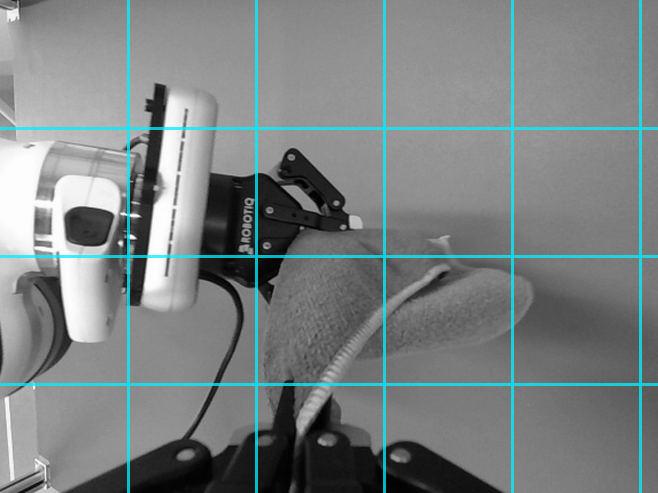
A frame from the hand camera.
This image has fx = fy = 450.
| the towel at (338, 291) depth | 18.9 centimetres |
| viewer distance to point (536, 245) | 48.9 centimetres |
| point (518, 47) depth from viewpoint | 48.0 centimetres |
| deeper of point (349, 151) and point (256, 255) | Point (349, 151) |
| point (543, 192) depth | 48.0 centimetres |
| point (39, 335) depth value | 28.5 centimetres |
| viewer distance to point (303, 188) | 34.1 centimetres |
